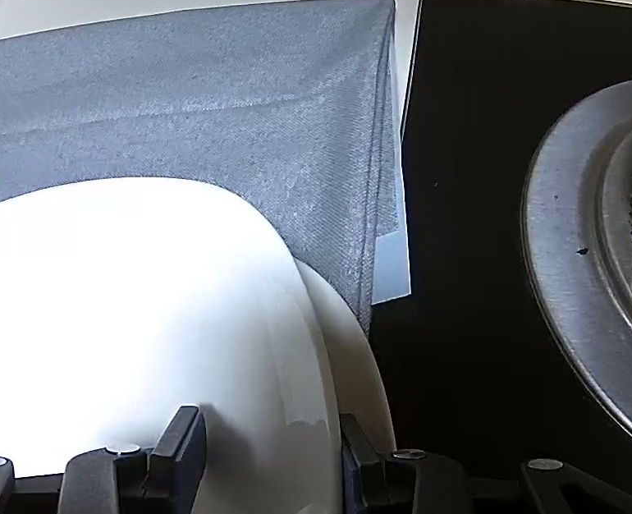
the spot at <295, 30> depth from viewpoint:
32.0cm.
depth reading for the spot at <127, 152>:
28.7cm.
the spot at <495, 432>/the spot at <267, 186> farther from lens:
The spot at <267, 186>.
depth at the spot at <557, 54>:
28.8cm.
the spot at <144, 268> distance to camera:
16.9cm.
